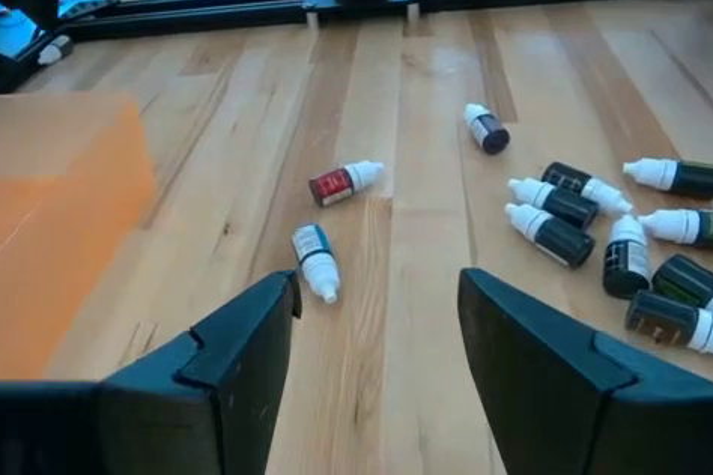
left or right for the small dropper bottle located at column 677, row 323
Reply in plain English.
Answer:
Right, I think.
Which way is the white cap located at column 530, row 190 from the fingertips, left or right, and how far in inches? No need to be exact. Reply in plain English.
Answer:
Just about 4 inches right.
How far must the end effector move forward until its tips are level with the small dropper bottle located at column 677, row 323 in inches? No need to be exact. Reply in plain English.
Answer:
3 inches from the fingertips.
How much further along its pointing direction must the tool tip go to reach the level of the white cap located at column 530, row 190 in inches? No need to be exact. Reply in plain English.
Answer:
Roughly 6 inches.
